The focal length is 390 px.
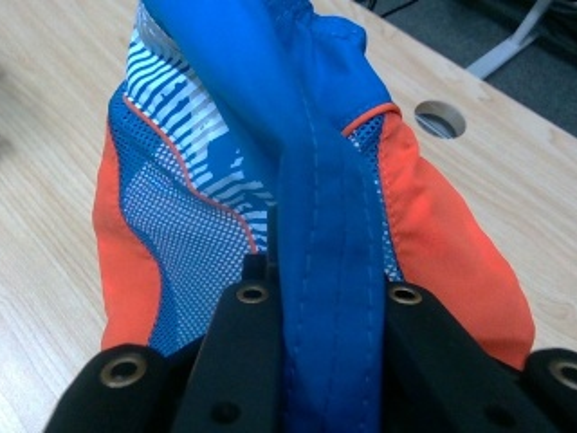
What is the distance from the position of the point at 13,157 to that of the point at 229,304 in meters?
0.313

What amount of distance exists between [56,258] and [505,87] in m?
1.554

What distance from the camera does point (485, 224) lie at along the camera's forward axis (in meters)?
0.327

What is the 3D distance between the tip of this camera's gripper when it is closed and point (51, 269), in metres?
0.222

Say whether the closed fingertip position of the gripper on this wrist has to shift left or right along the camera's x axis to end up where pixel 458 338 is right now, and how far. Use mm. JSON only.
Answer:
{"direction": "right", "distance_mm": 25}

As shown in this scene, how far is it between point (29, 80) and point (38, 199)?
13.7 cm

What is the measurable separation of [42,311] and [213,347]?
238mm

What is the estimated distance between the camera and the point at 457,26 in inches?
62.86

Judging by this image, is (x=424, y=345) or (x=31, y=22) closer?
(x=424, y=345)

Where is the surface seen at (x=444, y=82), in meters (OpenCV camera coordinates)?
(0.159, -0.138, 0.410)

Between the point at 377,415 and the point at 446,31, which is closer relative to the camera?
the point at 377,415

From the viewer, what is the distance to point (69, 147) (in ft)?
1.024

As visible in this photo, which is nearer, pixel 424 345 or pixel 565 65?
pixel 424 345

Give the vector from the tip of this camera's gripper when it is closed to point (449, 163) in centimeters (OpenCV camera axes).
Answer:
(14.0, -5.4, 24.3)

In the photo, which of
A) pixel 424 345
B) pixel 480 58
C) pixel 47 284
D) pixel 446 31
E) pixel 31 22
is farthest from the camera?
pixel 446 31

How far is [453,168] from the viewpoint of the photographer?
0.353 meters

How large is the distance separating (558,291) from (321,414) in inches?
12.24

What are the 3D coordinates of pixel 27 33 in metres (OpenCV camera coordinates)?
(-0.262, -0.184, 0.376)

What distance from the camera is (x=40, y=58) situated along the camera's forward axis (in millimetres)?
361

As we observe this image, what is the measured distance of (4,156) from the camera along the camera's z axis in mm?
298

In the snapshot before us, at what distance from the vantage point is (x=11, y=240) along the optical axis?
0.867 feet

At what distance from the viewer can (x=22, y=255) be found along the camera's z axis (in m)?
0.260

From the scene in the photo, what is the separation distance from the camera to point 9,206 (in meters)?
0.277

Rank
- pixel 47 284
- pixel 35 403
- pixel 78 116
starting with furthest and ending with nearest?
1. pixel 78 116
2. pixel 47 284
3. pixel 35 403

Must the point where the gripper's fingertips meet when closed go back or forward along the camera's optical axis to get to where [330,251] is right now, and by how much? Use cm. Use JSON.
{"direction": "back", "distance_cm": 3.5}

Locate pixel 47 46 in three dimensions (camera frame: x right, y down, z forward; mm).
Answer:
(-237, -168, 370)
